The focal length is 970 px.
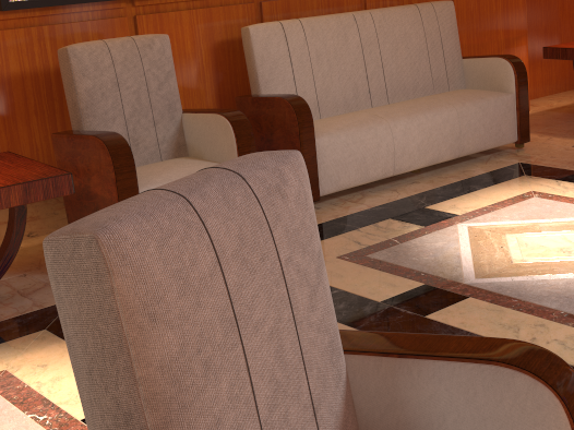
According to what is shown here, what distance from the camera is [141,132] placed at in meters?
4.64

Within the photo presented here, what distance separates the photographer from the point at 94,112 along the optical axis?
4.52 metres

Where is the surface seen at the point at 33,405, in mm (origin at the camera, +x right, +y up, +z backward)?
(-775, -583, -3108)

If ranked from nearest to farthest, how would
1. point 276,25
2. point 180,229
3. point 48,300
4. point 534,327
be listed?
point 180,229, point 534,327, point 48,300, point 276,25

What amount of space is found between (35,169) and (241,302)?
263 cm

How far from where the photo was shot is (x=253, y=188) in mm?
1599

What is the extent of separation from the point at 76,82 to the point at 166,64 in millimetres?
459

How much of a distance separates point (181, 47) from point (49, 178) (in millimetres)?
1711

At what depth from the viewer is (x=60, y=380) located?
3.27 m

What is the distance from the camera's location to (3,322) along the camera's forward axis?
12.6 feet

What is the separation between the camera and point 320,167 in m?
5.00

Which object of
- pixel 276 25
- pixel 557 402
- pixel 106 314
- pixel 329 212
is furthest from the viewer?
pixel 276 25

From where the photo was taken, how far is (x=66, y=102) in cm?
494

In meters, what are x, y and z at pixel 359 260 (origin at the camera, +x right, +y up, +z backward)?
(0.31, -0.19, -4.15)

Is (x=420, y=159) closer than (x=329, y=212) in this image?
No

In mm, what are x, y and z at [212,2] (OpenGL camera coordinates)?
(-413, 1177, -5369)

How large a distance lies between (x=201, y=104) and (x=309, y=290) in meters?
3.84

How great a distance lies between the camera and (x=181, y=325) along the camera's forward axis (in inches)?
55.3

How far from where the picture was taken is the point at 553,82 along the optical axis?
7.85 m

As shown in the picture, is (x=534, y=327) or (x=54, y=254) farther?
(x=534, y=327)

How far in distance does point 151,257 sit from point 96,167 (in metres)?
2.96

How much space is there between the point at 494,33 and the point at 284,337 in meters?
5.59

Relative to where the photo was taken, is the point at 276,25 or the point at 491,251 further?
the point at 276,25
